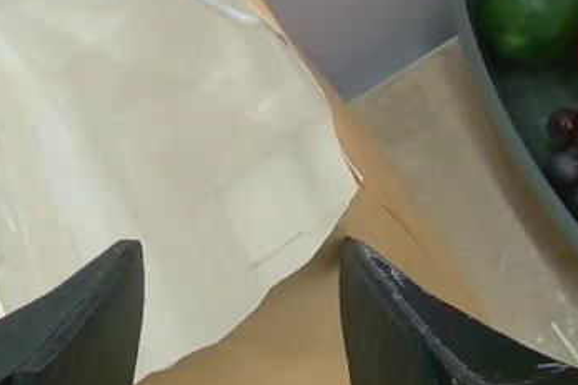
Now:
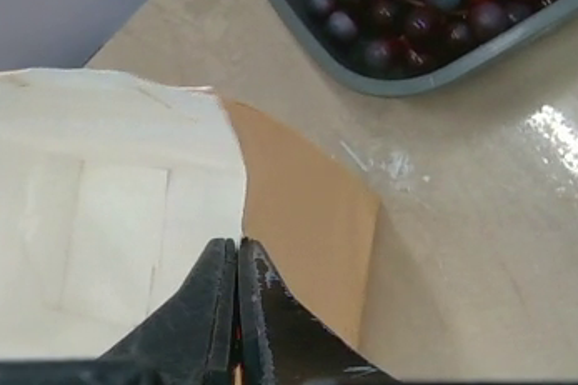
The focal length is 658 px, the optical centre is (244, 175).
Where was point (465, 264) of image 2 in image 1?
out of view
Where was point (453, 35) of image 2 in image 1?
out of view
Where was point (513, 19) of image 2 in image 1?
out of view
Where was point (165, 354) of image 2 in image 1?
on the gripper
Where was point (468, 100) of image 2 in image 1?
out of view
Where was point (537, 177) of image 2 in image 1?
out of view
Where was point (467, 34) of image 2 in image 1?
out of view
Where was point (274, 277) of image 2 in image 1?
on the gripper
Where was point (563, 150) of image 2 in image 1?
out of view
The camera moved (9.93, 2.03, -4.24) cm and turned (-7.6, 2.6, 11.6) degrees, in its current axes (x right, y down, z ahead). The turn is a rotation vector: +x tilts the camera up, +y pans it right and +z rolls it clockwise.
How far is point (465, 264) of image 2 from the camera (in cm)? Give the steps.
Same point in image 1: out of view, so can't triangulate
Estimated depth ~ 36.4 cm
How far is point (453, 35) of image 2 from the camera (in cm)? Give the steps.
Same point in image 1: out of view, so can't triangulate
Estimated depth ~ 33.7 cm
